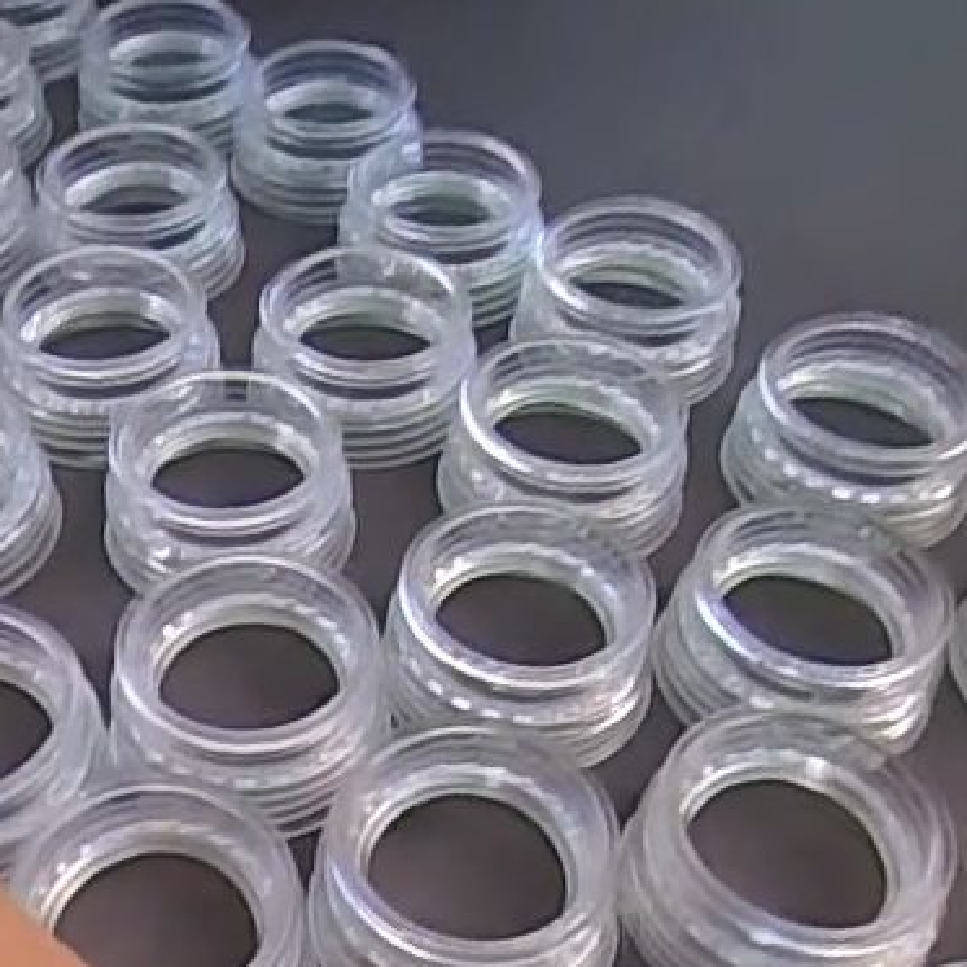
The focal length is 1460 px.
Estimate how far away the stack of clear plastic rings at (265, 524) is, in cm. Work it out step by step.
Opposite edges: (104, 482), (352, 482)
True span ~ 6.7 cm
Span in pixels = 352 - 104 = 248 px
Distance = focal length * true span / span in pixels = 1460 * 6.7 / 248 = 39.4 cm
